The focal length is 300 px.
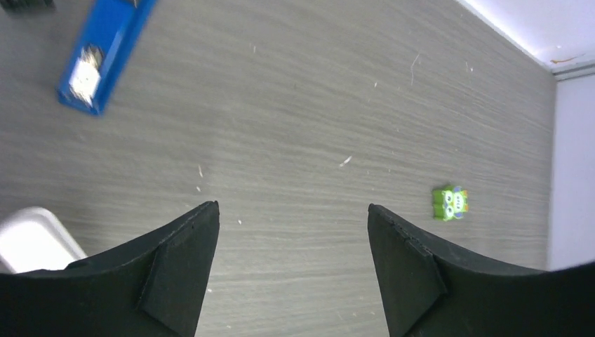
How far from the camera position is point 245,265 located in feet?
1.06

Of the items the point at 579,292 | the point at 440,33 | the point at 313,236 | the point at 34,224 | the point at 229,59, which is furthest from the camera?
the point at 440,33

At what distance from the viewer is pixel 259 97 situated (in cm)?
33.5

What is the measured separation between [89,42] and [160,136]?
0.300 feet

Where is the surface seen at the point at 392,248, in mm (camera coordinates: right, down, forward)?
(34, 28, 108)

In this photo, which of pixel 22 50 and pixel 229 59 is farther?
pixel 229 59

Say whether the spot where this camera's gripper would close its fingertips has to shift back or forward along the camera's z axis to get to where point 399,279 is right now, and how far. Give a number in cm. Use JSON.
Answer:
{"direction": "back", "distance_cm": 4.8}

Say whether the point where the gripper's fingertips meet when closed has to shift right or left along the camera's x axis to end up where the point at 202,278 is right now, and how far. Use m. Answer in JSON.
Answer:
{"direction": "left", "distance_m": 0.036}

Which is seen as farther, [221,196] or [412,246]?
[221,196]

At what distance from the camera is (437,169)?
0.50 meters

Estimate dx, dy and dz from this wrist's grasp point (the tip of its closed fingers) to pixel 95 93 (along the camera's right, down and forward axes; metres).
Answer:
(-0.149, -0.076, 0.076)

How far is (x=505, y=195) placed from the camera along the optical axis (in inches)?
24.16

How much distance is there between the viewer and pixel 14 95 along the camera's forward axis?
0.23 m

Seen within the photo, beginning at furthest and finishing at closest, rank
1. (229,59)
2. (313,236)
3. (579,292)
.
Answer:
(313,236) > (229,59) > (579,292)

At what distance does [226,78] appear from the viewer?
31.5 centimetres

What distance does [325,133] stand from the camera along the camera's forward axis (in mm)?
381

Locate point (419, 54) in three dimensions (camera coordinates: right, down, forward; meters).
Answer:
(0.194, -0.184, 0.478)

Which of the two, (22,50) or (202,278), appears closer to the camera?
(202,278)

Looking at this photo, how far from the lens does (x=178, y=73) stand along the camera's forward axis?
29.1 cm

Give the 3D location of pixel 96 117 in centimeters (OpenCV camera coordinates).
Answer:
(-17.1, -4.5, 25.6)

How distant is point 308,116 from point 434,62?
0.906ft

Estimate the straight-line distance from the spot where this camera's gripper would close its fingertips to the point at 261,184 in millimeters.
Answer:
188

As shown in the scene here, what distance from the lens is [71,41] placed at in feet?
0.81

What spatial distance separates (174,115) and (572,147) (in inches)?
36.53

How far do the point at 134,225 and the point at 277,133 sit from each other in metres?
0.17

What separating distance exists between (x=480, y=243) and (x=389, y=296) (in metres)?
0.55

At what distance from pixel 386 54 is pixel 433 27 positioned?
5.20 inches
